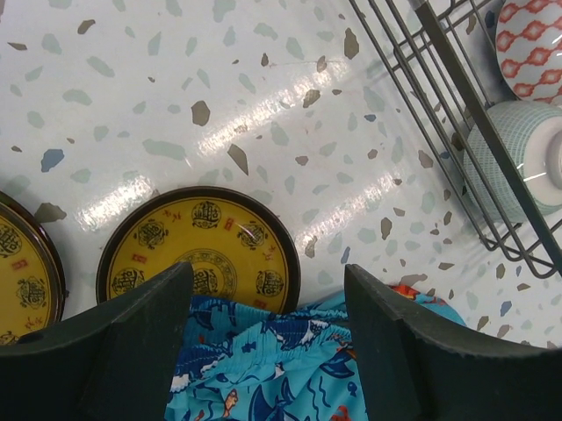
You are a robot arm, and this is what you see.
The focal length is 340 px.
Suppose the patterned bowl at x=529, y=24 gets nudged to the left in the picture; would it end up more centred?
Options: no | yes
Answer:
yes
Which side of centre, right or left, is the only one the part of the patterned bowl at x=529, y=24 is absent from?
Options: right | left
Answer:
left
